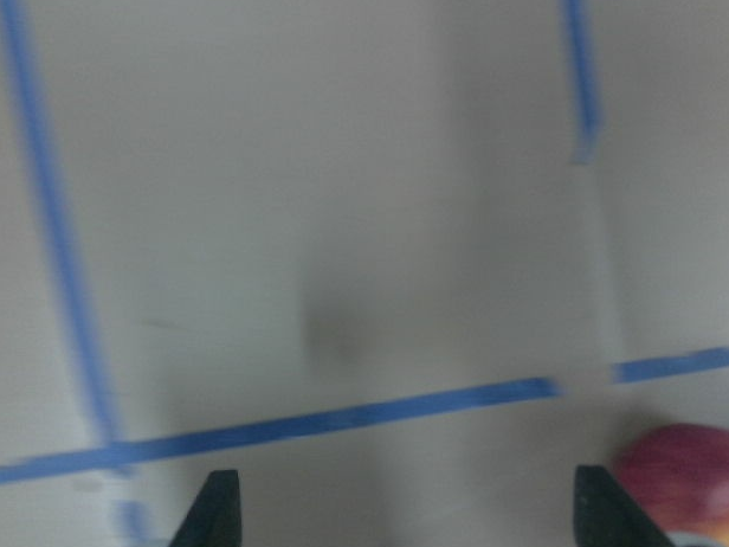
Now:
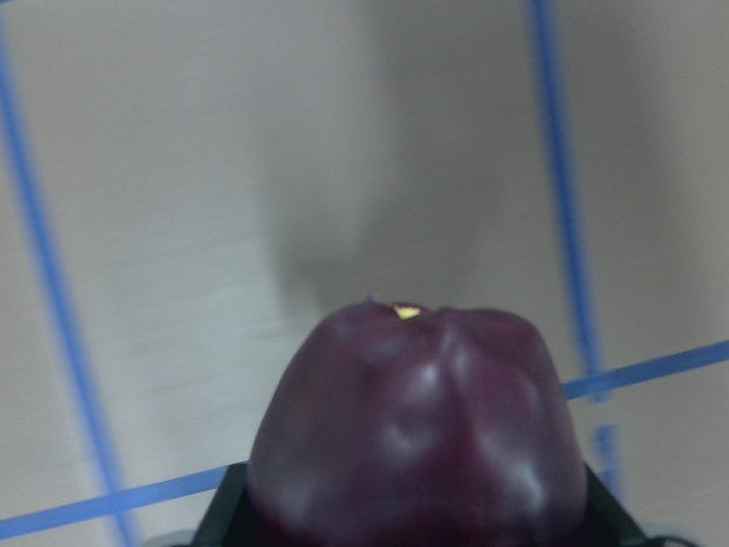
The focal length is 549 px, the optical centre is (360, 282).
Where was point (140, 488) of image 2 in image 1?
out of view
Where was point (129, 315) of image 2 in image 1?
out of view
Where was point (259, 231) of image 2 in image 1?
out of view
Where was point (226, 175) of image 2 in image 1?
out of view
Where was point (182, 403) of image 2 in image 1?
out of view
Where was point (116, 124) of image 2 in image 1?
out of view
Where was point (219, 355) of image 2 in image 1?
out of view
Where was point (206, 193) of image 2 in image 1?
out of view
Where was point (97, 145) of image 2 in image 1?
out of view
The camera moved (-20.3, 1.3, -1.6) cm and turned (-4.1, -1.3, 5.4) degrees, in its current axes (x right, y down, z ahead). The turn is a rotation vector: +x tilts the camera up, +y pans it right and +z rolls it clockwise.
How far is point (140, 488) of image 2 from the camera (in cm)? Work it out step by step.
In image 1: out of view, so can't triangulate
Estimated depth ~ 26.7 cm
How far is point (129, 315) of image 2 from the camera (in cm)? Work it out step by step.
In image 1: out of view, so can't triangulate
Estimated depth ~ 25.7 cm
